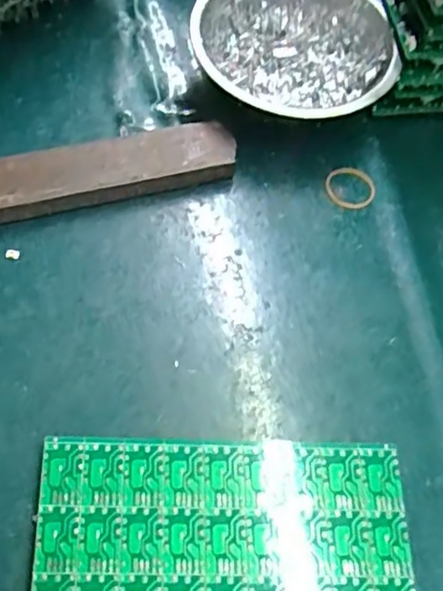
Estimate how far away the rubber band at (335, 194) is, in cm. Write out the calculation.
Edge pixels: (324, 188), (375, 188)
Real size ≈ 3.1 cm
Size in the image = 375 − 324 = 51 px
Focal length ≈ 600 px
Distance from the camera = focal length × real size / size in the image = 600 × 3.1 / 51 = 36.5 cm
